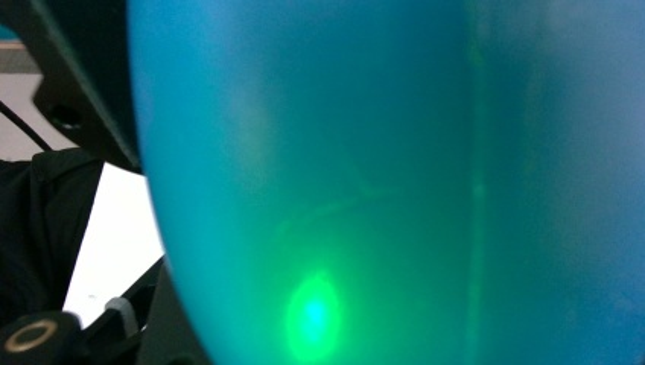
How far apart are point 143,198 and point 32,189 in real space, point to point, in centimeters?
Answer: Looks like 18.8 cm.
What depth would a depth sensor at the camera report for point 47,207, in centimeters?
Answer: About 32.5 cm.
depth check: point 32,189 vs point 93,228, which is farther
Answer: Point 32,189 is the more distant one.
How far is point 70,250 from where the picture was taken, in centimeters?
Answer: Close to 31.8 cm.
How far do you reckon point 32,311 is from point 70,250, in centimeters?
Answer: Best guess: 5.7 cm.
